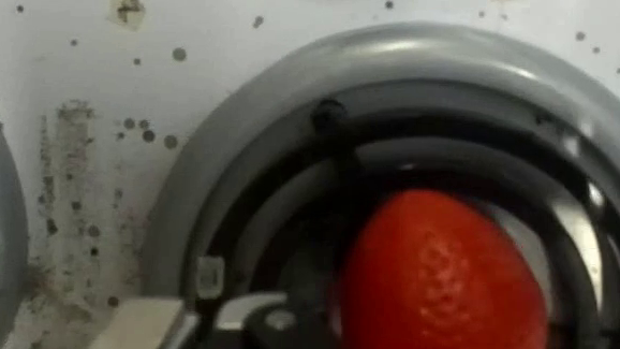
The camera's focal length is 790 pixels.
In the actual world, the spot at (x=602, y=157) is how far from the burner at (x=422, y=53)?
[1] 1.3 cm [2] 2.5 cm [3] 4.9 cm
3

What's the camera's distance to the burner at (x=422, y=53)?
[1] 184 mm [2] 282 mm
1

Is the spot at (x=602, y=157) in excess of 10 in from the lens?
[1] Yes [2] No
2

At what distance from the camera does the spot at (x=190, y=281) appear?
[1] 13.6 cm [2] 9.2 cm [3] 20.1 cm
3

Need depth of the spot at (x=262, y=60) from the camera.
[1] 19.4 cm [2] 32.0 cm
1

